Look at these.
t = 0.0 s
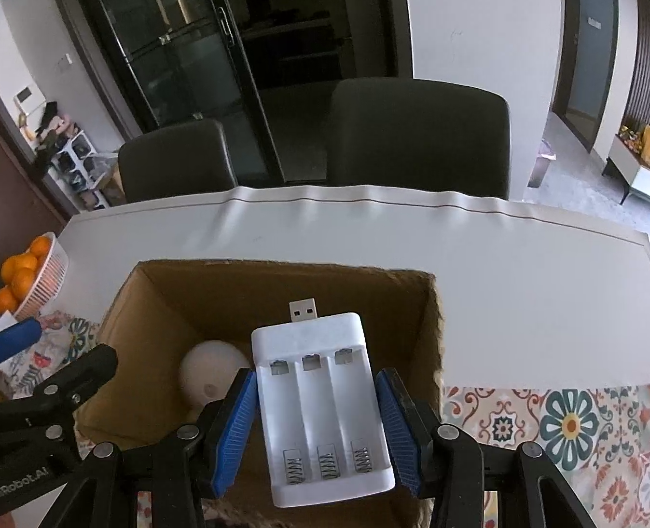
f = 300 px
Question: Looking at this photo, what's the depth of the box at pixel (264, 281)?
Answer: 20.3 cm.

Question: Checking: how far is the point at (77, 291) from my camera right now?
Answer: 45.0 cm.

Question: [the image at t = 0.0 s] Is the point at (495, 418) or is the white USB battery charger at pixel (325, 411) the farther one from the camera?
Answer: The point at (495, 418).

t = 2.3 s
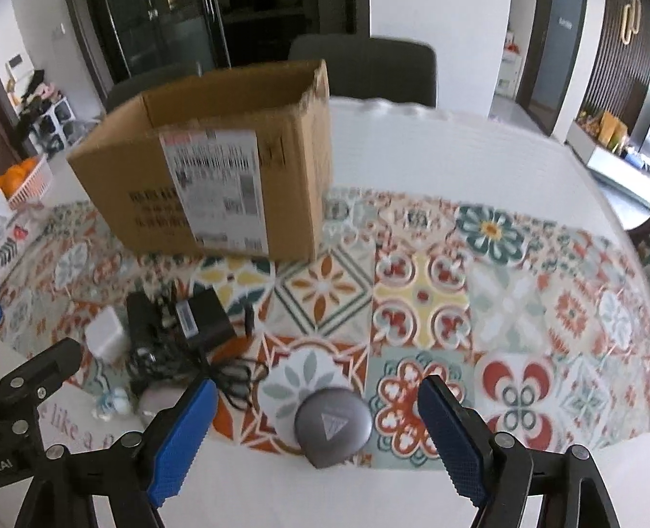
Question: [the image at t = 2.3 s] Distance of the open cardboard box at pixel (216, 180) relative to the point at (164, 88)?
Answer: 19.6 cm.

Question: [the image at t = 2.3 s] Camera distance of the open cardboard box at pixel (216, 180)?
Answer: 20.8 cm.

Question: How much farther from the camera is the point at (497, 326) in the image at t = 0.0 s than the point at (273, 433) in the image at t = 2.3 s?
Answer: 9.6 cm.

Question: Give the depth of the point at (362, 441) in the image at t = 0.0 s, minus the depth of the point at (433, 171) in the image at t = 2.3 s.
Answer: -28.1 cm.

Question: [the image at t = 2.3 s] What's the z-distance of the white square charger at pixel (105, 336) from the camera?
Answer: 21.5 cm.

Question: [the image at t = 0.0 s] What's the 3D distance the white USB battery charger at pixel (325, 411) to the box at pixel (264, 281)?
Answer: 11.7 cm.

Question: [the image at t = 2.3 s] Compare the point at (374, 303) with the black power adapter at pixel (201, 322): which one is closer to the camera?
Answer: The black power adapter at pixel (201, 322).

